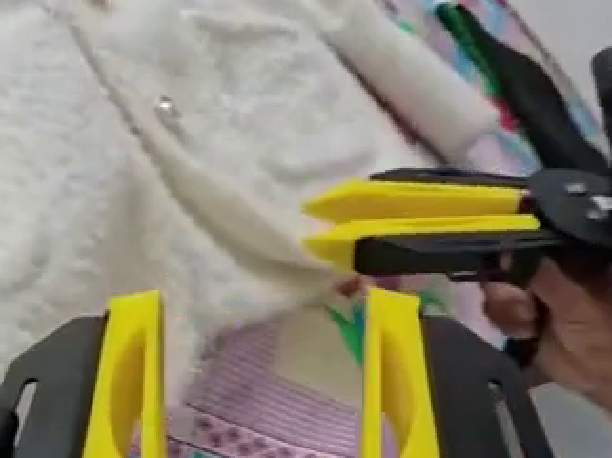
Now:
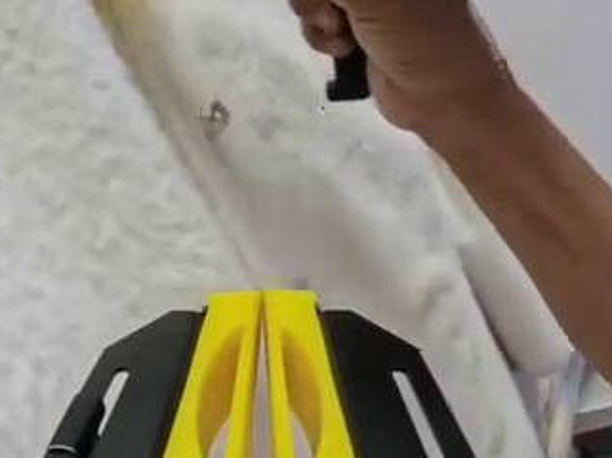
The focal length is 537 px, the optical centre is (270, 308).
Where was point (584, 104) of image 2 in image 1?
[573, 3]
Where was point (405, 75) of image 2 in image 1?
moved
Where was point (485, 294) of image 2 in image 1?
[376, 93]
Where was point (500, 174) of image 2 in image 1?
moved
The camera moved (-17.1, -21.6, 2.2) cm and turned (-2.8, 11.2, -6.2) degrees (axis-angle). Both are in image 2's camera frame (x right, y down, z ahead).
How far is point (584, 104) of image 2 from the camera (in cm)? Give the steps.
Same point in image 1: (573, 3)
Lens distortion: too large to triangulate
Estimated depth ≈ 111.7 cm
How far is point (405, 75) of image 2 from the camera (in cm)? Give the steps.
Same point in image 1: it moved, so can't triangulate
Estimated depth ≈ 20.8 cm
